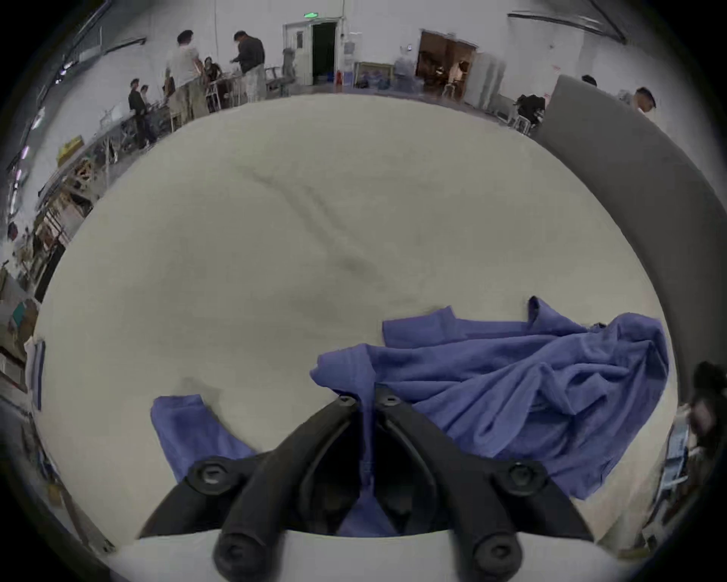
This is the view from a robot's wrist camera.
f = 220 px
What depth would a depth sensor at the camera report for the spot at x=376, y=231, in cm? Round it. Around 23 centimeters.
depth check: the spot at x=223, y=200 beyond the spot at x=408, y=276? Yes.
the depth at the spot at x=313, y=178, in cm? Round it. Around 29 centimeters.
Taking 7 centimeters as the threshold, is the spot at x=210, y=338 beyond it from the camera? Yes.
